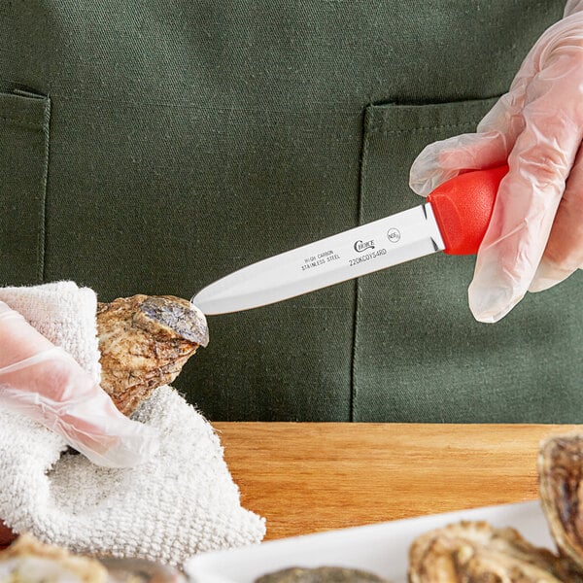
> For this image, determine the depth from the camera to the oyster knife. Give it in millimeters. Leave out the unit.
515
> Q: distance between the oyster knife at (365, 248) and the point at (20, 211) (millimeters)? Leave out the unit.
203
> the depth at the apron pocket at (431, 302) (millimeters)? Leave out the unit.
636
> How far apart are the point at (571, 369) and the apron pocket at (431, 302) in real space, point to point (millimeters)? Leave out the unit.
98
